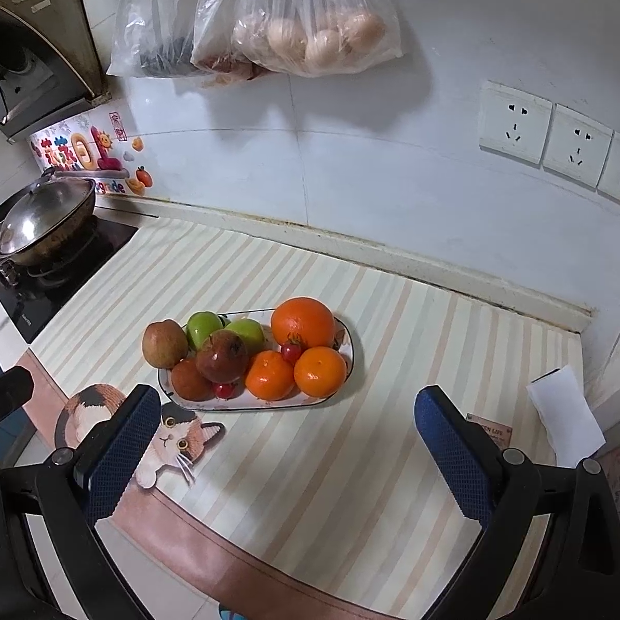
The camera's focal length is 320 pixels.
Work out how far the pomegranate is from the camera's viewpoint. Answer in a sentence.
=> The pomegranate is at a depth of 36.6 cm.
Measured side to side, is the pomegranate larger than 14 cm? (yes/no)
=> no
